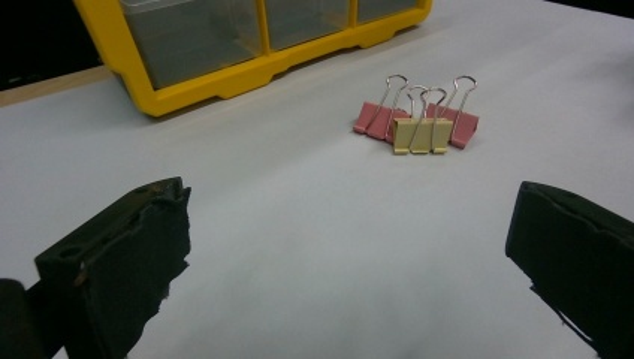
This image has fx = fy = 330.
- Give the depth of the surface at <18, 231> relative to the camera.
(1) 6.6 cm
(2) 20.9 cm
(3) 11.8 cm
- (2)
- Could you estimate how far the surface at <121, 232> is from the camera?
(1) 6.5 cm
(2) 13.7 cm
(3) 28.8 cm
- (1)
- Between the surface at <574, 186> and the surface at <132, 93>, what's the distance?
(1) 75.7 cm
(2) 35.3 cm
- (2)
